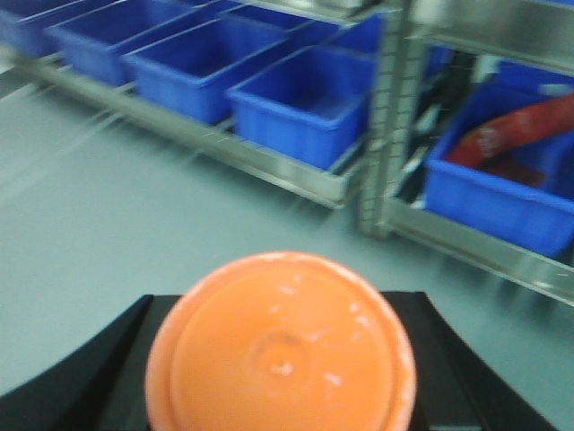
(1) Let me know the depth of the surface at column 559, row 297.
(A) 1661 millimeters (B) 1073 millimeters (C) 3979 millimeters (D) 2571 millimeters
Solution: (B) 1073 millimeters
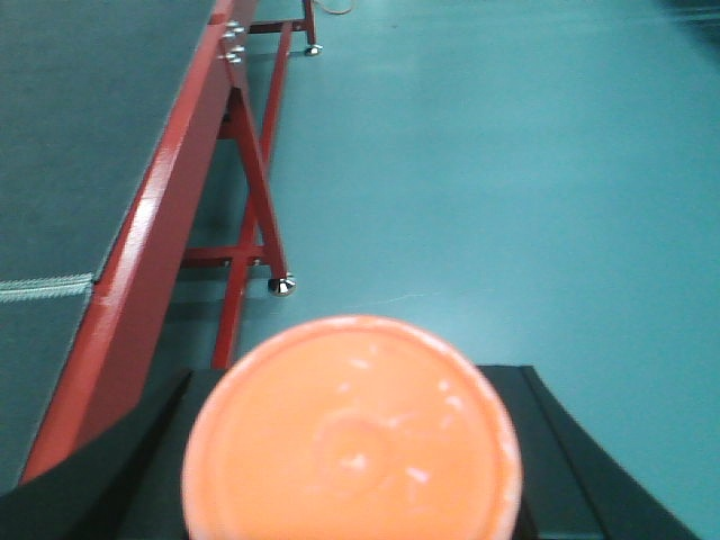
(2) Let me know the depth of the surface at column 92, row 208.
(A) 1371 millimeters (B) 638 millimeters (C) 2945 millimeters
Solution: (B) 638 millimeters
